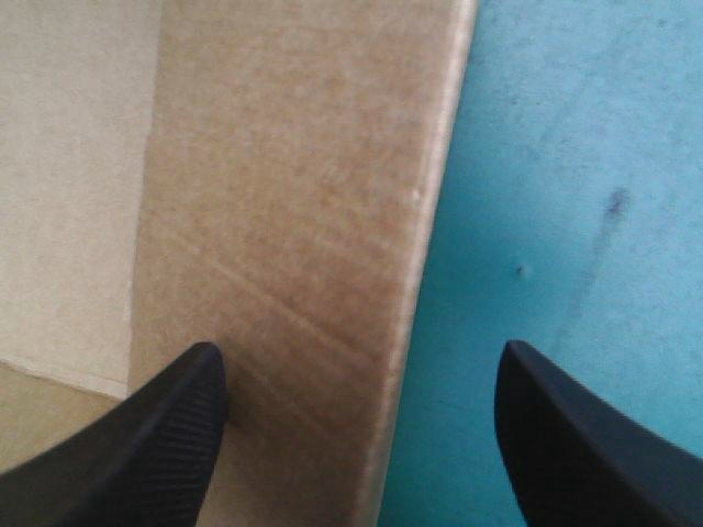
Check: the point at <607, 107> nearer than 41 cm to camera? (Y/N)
Y.

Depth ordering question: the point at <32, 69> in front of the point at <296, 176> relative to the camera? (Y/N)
N.

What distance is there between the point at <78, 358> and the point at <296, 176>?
Approx. 16.3 cm.

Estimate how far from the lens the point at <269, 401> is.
Approx. 12.1 cm.

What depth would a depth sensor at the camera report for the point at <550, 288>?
Approx. 19.0 cm.

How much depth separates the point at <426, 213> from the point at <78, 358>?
Approx. 13.9 cm.

